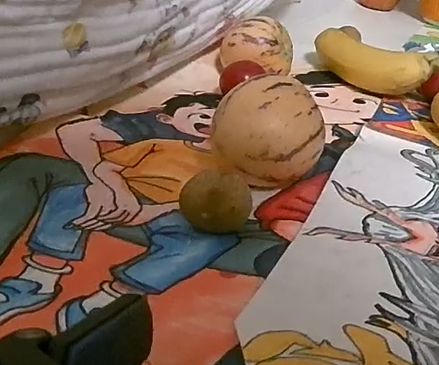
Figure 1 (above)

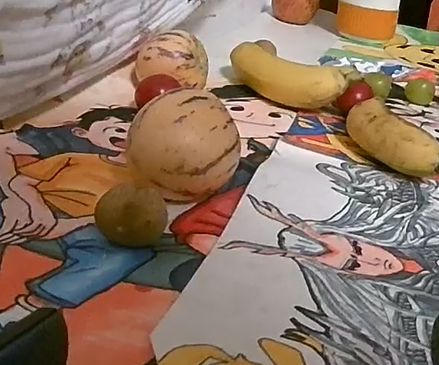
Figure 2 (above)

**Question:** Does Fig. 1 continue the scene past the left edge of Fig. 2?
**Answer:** yes

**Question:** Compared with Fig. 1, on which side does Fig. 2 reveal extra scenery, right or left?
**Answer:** right

